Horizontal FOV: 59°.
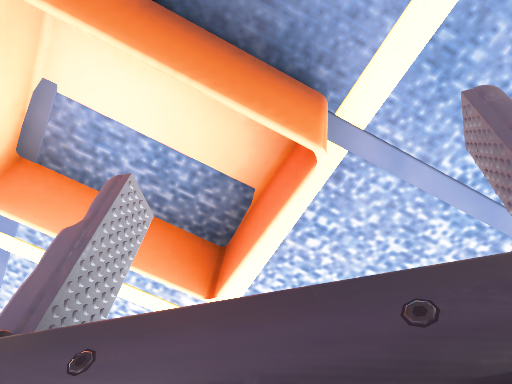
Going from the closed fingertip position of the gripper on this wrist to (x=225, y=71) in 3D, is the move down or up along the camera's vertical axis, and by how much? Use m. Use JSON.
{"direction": "up", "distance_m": 0.038}

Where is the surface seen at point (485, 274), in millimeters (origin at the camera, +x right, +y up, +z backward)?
(31, -11, -61)

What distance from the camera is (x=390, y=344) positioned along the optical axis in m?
0.056

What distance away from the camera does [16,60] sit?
0.663 feet

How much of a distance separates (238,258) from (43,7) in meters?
0.141

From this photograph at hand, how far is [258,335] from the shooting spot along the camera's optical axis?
0.209 feet

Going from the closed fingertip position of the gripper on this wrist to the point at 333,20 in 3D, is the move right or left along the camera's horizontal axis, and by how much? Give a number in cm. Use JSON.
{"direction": "right", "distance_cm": 2.3}

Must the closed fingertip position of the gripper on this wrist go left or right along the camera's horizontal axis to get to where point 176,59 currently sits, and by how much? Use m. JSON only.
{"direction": "left", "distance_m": 0.042}

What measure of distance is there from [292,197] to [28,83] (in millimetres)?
144

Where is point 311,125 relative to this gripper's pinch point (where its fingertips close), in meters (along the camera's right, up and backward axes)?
(0.011, 0.017, -0.034)

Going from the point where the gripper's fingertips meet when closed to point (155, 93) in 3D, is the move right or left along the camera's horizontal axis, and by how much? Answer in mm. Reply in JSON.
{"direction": "left", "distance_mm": 62}

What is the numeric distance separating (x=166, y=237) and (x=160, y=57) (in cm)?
12.4

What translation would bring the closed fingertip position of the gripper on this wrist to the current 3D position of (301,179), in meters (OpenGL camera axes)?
(0.008, -0.006, -0.039)

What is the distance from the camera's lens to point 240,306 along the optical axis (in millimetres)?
70

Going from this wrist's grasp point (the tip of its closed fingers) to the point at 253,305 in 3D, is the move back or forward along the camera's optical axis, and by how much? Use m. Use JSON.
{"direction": "back", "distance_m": 0.086}

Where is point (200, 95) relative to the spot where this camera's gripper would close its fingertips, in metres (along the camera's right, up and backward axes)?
(-0.039, 0.037, -0.070)

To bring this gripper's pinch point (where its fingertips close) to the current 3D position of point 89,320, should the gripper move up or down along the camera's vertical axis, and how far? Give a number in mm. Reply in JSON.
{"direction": "down", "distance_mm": 45}

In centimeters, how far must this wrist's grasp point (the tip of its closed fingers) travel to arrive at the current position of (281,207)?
5.2

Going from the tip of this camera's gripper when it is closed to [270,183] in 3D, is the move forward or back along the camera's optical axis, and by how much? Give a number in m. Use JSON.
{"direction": "forward", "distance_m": 0.091}

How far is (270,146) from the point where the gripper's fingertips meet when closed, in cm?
8.4
